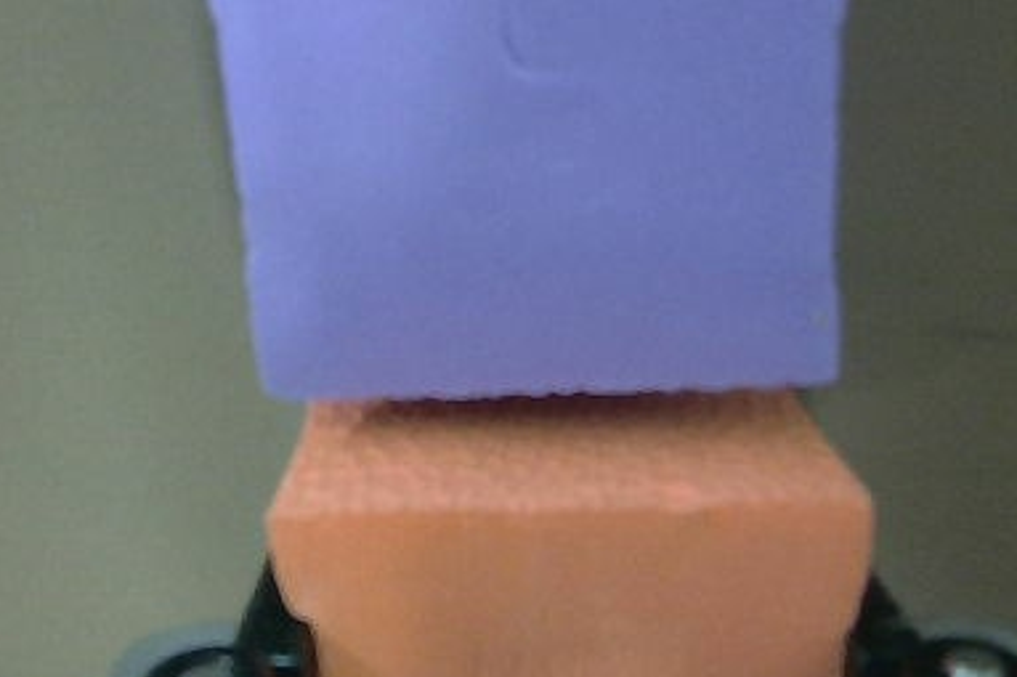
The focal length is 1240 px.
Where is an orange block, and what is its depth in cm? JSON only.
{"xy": [580, 609], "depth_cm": 12.6}
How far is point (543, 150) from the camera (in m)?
0.116
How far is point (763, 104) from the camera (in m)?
0.113
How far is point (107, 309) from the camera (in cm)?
19.7
